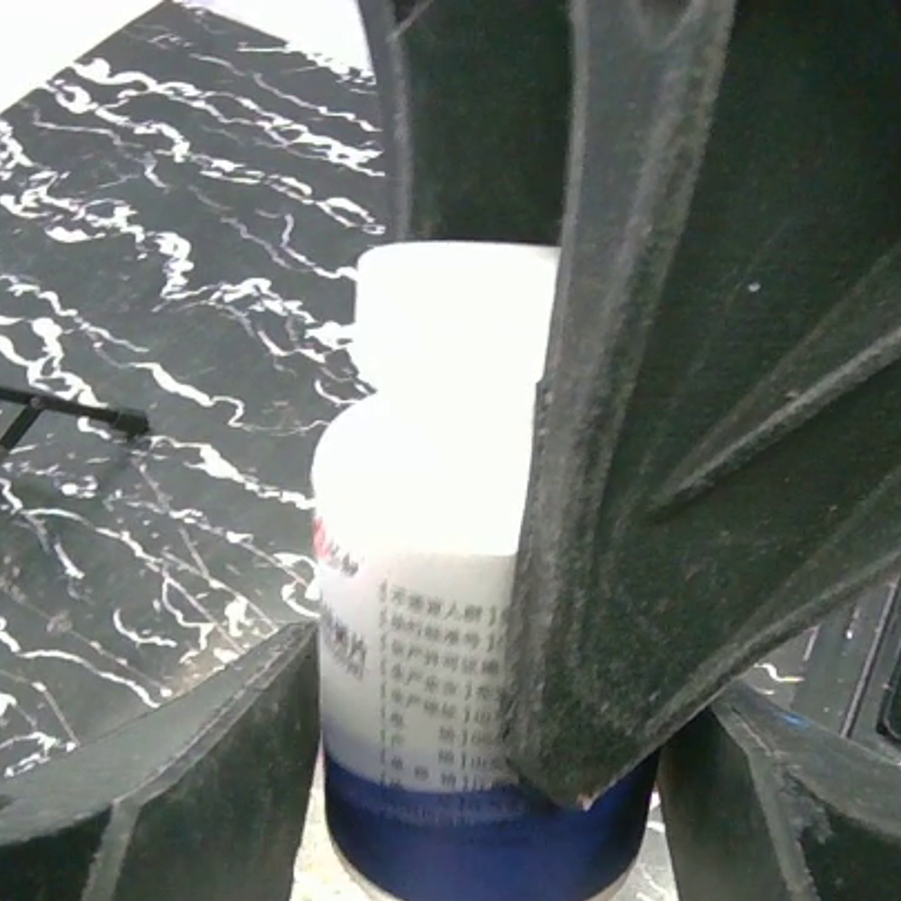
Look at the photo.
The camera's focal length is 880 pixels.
the white cap distance (gripper tips) = 2.8 inches
